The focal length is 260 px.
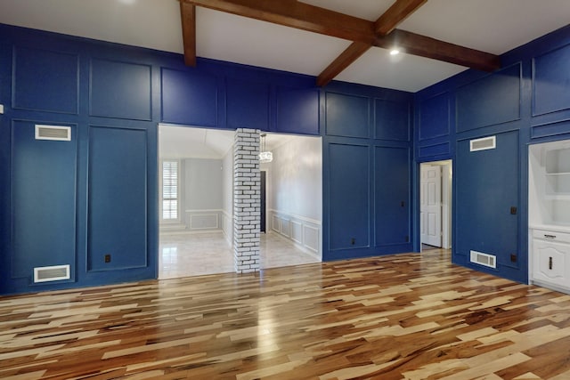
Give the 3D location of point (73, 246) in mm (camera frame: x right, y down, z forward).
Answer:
(-2979, 790, 3717)

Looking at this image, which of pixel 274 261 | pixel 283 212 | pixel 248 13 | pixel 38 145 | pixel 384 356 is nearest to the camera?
pixel 384 356

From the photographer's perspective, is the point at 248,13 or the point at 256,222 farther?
the point at 256,222

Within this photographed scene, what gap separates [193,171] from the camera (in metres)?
9.08

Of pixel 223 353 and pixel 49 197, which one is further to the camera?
pixel 49 197

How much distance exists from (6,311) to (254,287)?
111 inches

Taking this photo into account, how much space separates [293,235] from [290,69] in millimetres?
3907

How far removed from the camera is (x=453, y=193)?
16.3ft

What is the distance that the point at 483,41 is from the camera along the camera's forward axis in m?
3.82

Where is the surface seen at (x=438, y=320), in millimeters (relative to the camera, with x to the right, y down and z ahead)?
(1605, 1368, 2758)

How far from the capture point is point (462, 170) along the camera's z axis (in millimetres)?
4805

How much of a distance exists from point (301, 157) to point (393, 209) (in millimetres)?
2331

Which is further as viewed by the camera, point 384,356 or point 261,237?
point 261,237

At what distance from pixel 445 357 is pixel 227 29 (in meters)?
4.31

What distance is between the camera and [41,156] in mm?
3602

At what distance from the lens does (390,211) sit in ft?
18.5

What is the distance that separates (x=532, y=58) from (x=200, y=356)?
5.64 metres

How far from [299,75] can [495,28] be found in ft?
9.45

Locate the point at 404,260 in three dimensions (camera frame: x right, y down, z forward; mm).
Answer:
(2323, 1364, 5117)

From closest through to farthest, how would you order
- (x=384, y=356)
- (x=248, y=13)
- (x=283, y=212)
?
(x=384, y=356) → (x=248, y=13) → (x=283, y=212)

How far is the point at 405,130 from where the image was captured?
5770mm

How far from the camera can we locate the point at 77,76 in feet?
12.3

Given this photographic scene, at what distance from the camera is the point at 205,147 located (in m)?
8.20
